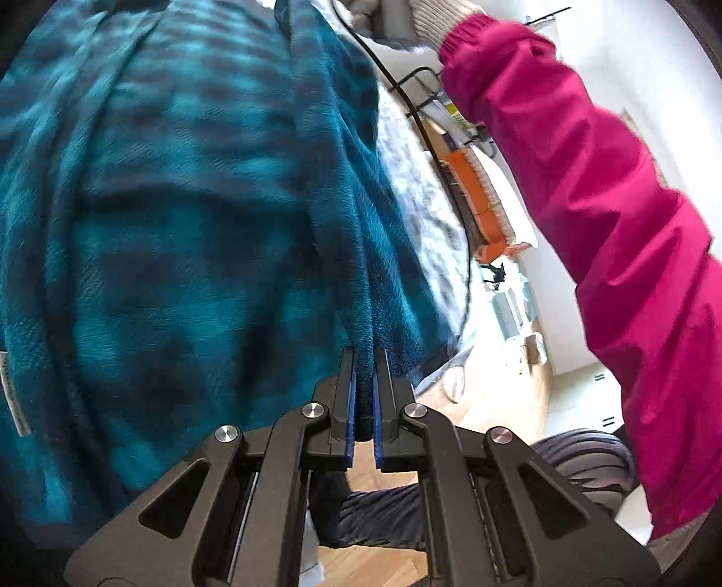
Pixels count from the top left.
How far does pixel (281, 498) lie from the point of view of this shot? I'd say 4.6 centimeters.
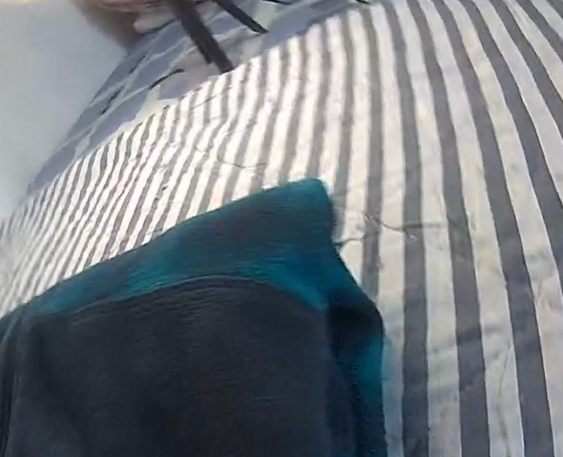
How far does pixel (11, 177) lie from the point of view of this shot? I'd say 84.4 centimeters.
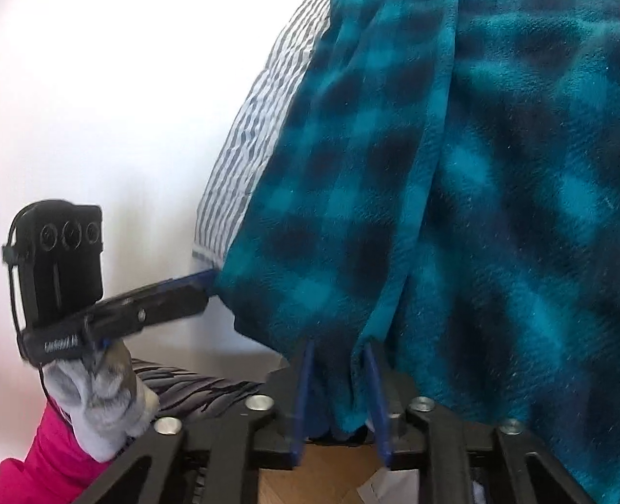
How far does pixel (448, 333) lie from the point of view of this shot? I'd say 11.4 centimeters.
